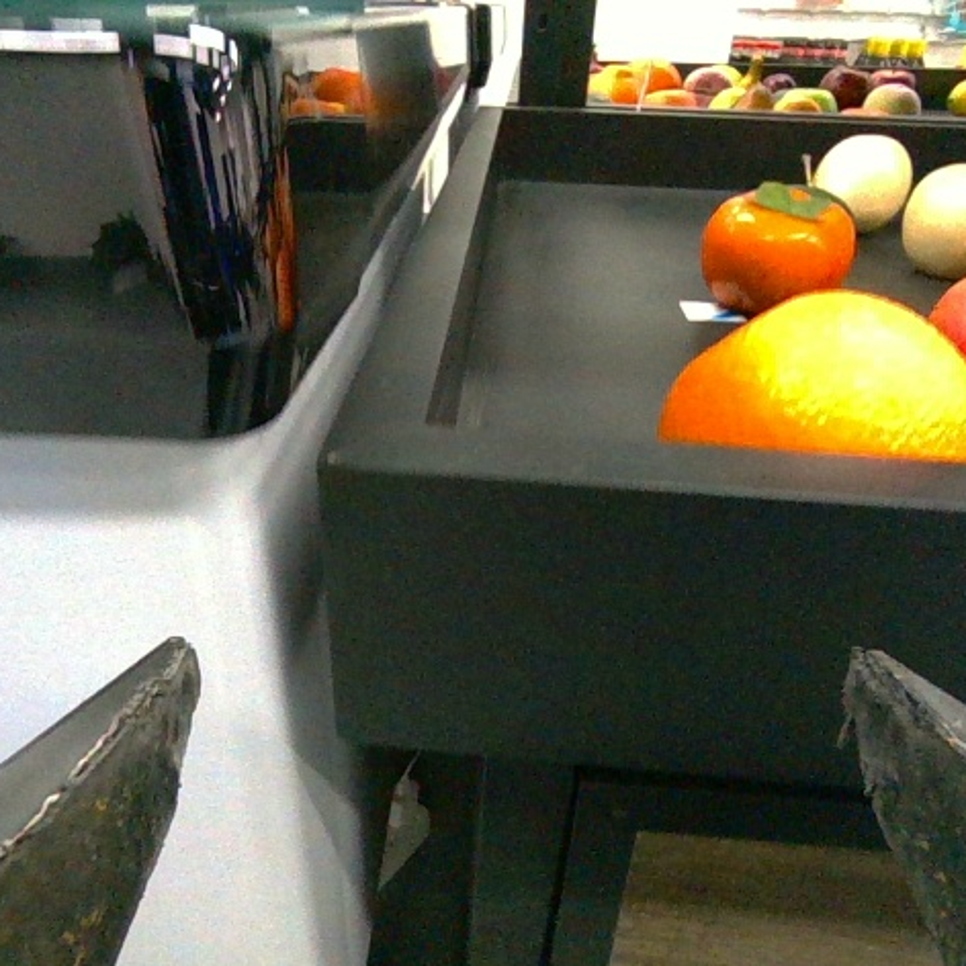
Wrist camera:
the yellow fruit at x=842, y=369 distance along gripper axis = 11.4 cm
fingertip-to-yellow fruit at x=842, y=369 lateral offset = 9.0 cm right
